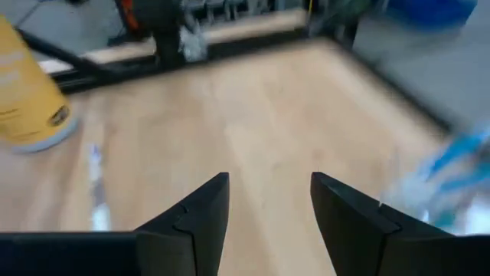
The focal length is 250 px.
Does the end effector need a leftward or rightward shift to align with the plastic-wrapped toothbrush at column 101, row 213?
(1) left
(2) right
1

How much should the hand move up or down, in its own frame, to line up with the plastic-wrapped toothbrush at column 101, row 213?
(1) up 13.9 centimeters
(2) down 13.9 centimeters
2

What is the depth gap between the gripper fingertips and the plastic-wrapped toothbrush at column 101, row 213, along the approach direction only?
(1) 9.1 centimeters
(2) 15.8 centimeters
2

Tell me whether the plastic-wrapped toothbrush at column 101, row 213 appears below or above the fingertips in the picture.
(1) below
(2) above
1

